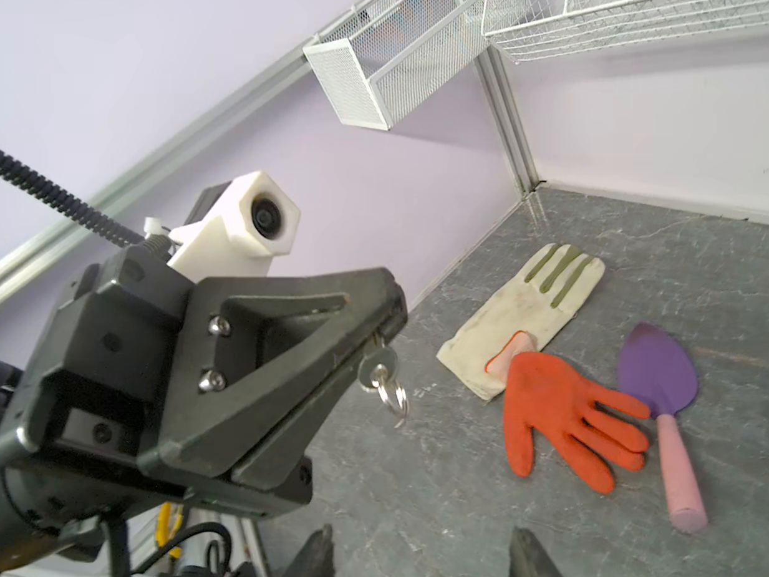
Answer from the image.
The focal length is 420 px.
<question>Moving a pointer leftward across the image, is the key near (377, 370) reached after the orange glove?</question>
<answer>yes</answer>
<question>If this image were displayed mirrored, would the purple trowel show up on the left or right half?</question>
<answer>left</answer>
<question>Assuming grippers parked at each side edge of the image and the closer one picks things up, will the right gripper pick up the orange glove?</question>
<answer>yes</answer>
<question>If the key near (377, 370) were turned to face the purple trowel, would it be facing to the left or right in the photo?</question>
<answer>right</answer>
